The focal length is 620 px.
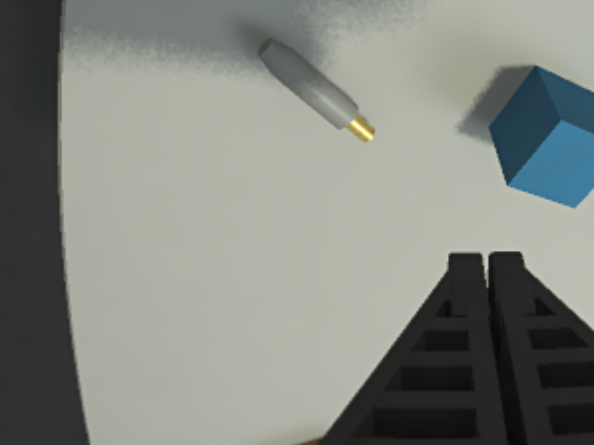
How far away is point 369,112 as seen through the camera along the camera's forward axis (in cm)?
18.9

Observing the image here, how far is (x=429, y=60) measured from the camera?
0.174m

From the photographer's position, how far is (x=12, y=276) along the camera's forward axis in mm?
1316

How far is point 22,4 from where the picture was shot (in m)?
0.826

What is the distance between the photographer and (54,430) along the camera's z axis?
196.9cm

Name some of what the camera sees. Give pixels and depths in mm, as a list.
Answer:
- block (555, 138): 159 mm
- plug (313, 88): 172 mm

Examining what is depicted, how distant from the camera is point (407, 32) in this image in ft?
0.548

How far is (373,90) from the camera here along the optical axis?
0.600ft

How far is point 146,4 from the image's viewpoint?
16.4cm
